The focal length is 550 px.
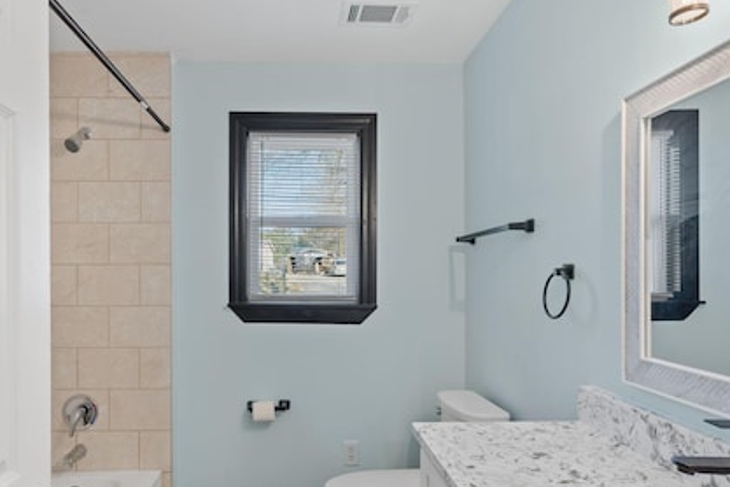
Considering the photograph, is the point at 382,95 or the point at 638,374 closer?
the point at 638,374

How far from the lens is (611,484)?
1.13 metres

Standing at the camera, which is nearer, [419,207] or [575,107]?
[575,107]

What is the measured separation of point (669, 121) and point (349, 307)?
5.44 feet

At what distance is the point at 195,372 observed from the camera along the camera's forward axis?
2599 mm

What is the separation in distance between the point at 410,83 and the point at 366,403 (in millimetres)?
1597

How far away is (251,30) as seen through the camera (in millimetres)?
2454

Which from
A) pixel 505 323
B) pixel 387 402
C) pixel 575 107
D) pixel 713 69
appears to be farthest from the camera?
pixel 387 402

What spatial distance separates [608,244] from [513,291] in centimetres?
66

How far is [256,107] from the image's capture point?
9.04 ft

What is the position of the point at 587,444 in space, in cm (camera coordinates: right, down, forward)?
(55, 51, 142)

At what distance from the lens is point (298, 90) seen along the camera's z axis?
2788mm

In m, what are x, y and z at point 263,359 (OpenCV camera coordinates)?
(-0.50, 0.57, 2.65)

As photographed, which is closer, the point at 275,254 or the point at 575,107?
the point at 575,107

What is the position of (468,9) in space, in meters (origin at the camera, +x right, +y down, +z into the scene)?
(0.40, -0.92, 2.37)

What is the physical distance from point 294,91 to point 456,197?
95cm

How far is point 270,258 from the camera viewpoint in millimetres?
2746

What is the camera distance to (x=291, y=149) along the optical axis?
281cm

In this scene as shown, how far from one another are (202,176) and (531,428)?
1.90 metres

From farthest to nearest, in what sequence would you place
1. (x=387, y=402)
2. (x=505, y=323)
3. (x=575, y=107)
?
(x=387, y=402), (x=505, y=323), (x=575, y=107)

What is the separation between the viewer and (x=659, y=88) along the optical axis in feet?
4.60

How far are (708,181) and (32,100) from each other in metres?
1.30

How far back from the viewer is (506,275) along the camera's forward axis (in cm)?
230
